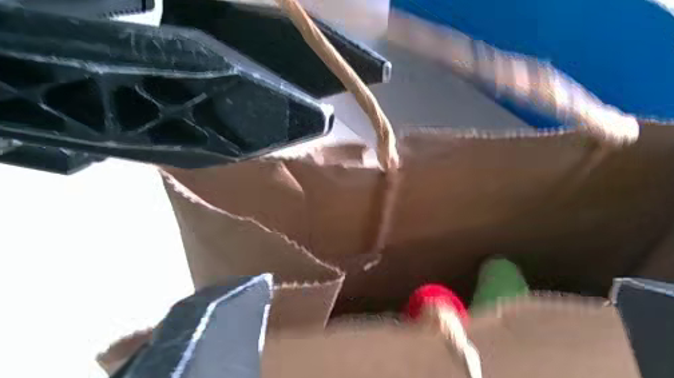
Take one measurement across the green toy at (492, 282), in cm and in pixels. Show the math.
Physical size ≈ 2.2 cm
Edges: (475, 289), (521, 272)
Size in the image = √((521 - 475)² + (289 - 272)²) = 49 px
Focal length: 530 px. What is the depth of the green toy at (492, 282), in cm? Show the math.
Distance from the camera = focal length × physical size / size in the image = 530 × 2.2 / 49 = 23.8 cm
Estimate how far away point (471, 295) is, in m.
0.245
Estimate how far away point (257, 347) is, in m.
0.092
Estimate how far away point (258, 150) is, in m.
0.108
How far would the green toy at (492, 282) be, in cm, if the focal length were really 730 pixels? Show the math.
Distance from the camera = focal length × physical size / size in the image = 730 × 2.2 / 49 = 32.8 cm
